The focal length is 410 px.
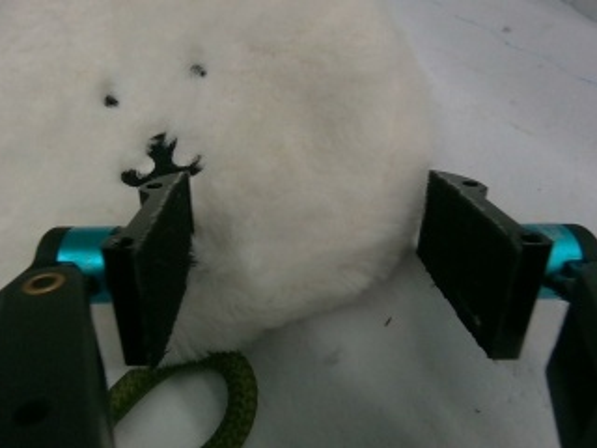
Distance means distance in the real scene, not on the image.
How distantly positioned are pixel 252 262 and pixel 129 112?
52mm

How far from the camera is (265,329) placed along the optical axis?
0.338ft

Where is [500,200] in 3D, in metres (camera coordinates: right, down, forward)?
(0.053, -0.006, 0.110)

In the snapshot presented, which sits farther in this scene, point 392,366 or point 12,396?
point 392,366

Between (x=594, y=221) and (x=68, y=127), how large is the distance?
135mm

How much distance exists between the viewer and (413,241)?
10.2cm

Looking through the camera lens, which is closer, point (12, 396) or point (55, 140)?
point (12, 396)

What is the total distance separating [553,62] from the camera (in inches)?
4.95

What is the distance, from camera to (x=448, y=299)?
0.269 feet

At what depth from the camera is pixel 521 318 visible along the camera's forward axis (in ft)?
0.217

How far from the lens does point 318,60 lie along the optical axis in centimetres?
9.5

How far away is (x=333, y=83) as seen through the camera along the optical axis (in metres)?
0.093

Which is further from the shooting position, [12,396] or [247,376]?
[247,376]

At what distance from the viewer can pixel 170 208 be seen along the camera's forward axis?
75mm

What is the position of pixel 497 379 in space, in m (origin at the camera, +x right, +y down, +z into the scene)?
(0.044, 0.035, 0.092)

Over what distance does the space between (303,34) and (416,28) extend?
62mm

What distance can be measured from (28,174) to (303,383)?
85 mm

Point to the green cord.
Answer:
(241,396)
